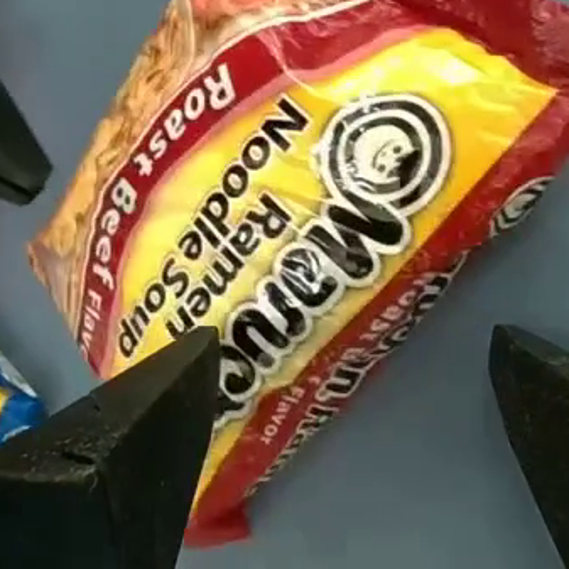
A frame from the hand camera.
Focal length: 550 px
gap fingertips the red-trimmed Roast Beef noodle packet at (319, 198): 3.2 cm
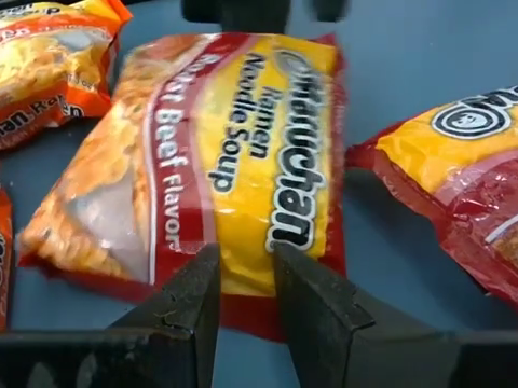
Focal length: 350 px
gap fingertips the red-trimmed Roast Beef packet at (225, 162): 3.1 cm
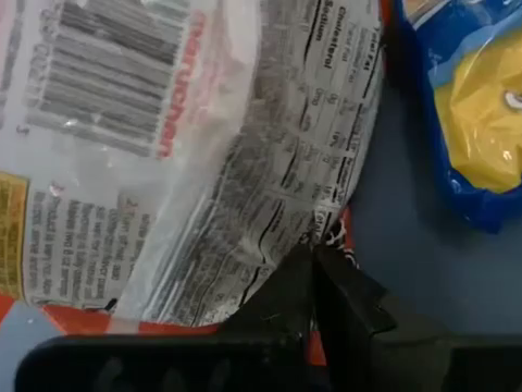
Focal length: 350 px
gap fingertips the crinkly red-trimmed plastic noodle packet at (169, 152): 5.7 cm
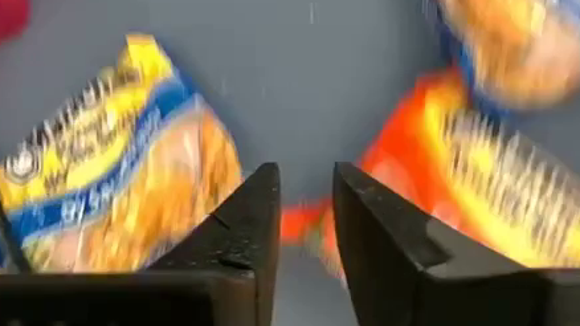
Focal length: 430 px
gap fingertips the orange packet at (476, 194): 10.9 cm
